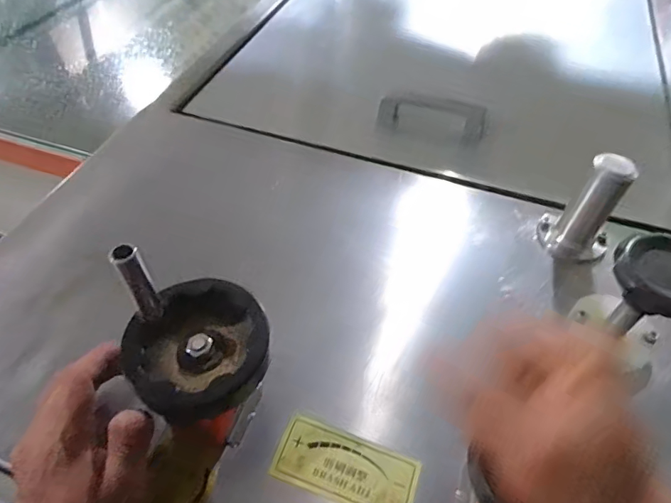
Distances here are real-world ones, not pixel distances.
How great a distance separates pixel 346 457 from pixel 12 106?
767 mm

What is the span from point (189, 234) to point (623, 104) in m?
0.67

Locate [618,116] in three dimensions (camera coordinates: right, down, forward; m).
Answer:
(0.394, -0.187, 0.643)

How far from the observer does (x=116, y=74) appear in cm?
82.2

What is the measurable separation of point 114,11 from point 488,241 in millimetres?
1109

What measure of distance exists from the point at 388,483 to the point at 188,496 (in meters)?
0.15

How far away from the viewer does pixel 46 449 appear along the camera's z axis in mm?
286

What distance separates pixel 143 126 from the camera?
62.4 centimetres

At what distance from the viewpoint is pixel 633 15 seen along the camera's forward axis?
3.247ft

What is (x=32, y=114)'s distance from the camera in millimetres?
763

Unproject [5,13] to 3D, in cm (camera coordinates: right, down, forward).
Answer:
(-68.6, -49.5, 96.0)

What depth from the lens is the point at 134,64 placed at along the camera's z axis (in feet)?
2.78

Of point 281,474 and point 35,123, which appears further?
point 35,123

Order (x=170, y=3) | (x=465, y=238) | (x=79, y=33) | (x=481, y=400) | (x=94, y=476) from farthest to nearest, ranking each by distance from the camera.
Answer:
(x=170, y=3)
(x=79, y=33)
(x=465, y=238)
(x=94, y=476)
(x=481, y=400)

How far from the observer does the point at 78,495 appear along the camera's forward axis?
278 millimetres

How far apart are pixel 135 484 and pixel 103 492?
0.02 meters

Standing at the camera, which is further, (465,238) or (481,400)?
(465,238)

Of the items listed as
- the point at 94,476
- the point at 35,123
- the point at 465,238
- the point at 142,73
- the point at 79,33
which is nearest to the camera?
the point at 94,476

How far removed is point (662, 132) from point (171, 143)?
678 millimetres

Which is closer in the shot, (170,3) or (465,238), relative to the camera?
(465,238)

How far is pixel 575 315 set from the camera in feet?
1.42

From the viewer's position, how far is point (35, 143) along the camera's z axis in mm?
781

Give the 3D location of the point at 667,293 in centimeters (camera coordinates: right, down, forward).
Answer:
(24.4, 3.1, 34.1)
